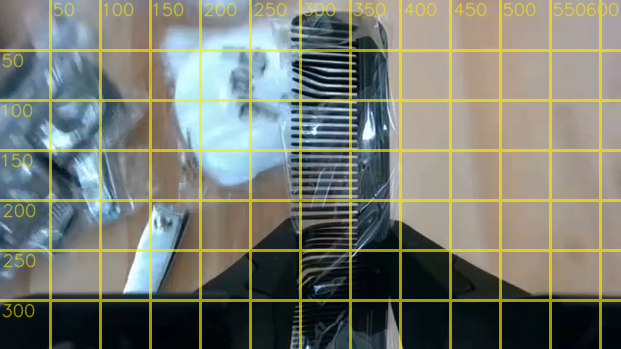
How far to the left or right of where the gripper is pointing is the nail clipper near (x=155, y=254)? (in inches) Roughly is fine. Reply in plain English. Something like 3in to the left.
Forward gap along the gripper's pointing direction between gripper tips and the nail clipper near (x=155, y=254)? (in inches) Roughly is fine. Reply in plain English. Approximately 1in.
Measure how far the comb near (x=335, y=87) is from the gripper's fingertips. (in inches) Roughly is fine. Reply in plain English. Roughly 2in.
